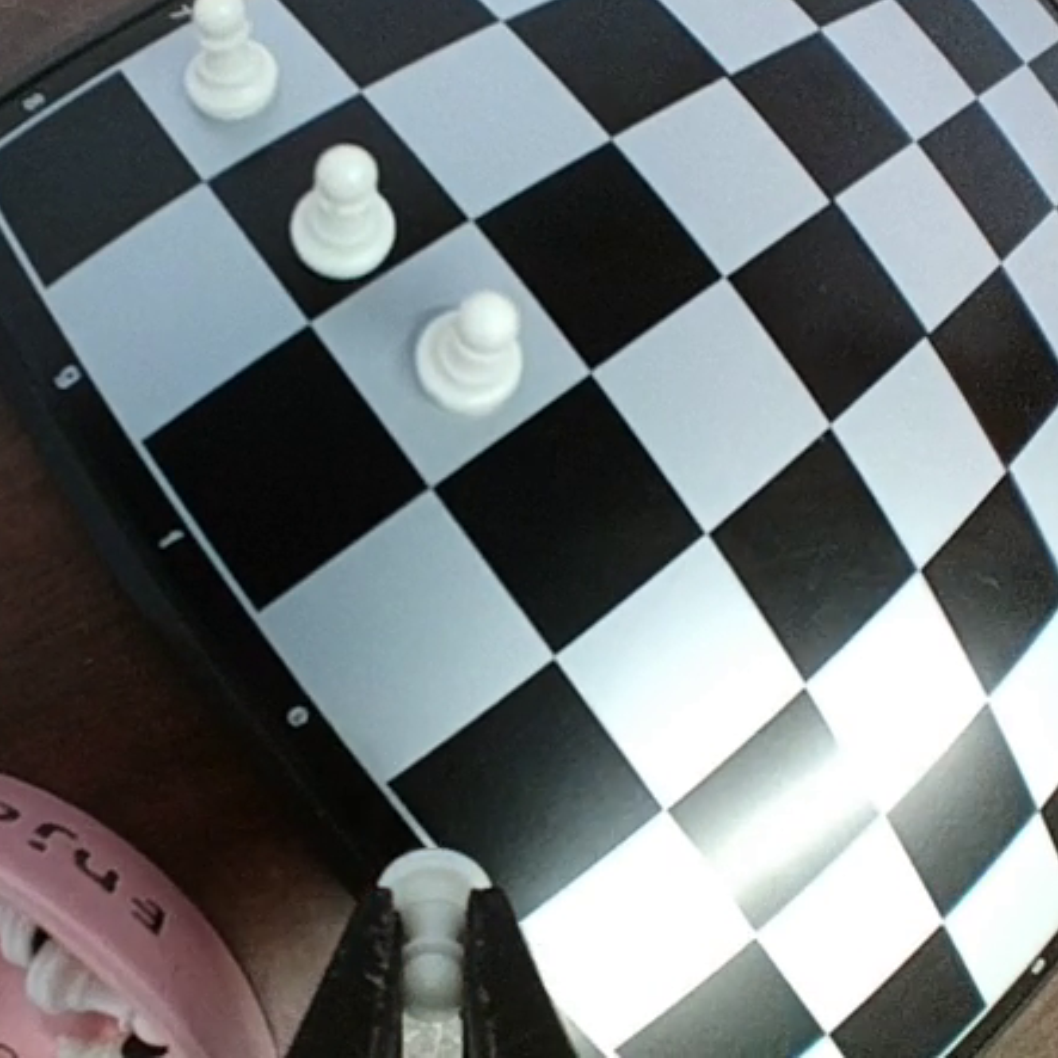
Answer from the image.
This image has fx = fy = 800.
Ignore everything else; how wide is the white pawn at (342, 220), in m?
0.015 m
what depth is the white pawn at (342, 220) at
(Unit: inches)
4.5 in
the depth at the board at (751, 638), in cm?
12.2 cm
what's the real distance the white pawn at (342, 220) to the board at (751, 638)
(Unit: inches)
3.6 in
